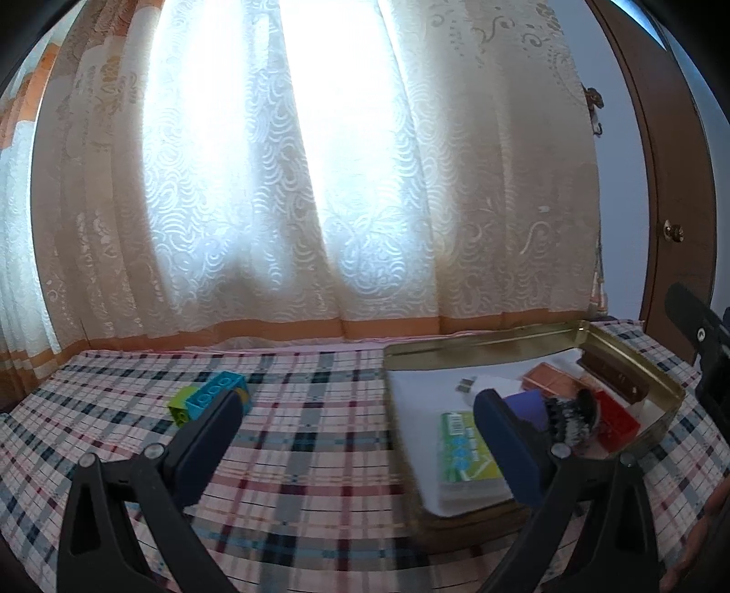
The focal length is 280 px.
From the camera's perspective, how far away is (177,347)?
412 millimetres

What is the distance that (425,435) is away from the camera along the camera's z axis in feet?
0.708

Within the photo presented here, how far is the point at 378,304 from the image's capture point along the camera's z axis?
391 mm

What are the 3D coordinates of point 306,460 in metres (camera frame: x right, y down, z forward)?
(-0.042, 0.123, 0.207)

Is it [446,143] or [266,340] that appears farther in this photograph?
[266,340]

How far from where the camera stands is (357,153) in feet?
1.005

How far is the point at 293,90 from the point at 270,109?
0.043 meters

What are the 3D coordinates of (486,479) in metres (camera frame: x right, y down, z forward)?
(0.080, 0.103, 0.136)

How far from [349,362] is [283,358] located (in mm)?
94

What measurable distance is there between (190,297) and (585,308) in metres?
0.691

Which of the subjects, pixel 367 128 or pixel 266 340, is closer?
pixel 367 128

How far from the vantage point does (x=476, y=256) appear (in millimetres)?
362

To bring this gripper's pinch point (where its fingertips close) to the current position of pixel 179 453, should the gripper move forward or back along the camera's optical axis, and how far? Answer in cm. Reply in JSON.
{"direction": "back", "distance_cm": 7.0}

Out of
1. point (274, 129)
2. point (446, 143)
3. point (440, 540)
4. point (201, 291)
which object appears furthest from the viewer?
point (201, 291)

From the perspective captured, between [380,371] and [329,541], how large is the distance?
0.215m

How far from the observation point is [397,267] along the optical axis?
36.4cm

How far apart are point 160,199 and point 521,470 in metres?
0.468

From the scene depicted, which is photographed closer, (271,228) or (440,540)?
(440,540)

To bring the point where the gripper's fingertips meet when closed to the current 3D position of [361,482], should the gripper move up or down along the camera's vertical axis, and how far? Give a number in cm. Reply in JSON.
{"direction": "down", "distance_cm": 9.4}

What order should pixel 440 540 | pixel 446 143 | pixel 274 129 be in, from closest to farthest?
pixel 440 540 → pixel 274 129 → pixel 446 143

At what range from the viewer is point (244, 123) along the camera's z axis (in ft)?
0.956

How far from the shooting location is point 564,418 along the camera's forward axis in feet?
0.549

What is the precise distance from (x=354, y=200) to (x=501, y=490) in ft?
1.105

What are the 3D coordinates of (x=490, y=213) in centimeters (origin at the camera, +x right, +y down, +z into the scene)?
(18.3, -13.6, 33.6)

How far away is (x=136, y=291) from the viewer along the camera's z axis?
0.371 m

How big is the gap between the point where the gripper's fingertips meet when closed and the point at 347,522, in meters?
0.108

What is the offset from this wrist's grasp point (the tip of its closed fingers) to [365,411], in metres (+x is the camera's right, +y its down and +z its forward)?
(0.009, 0.064, 0.136)
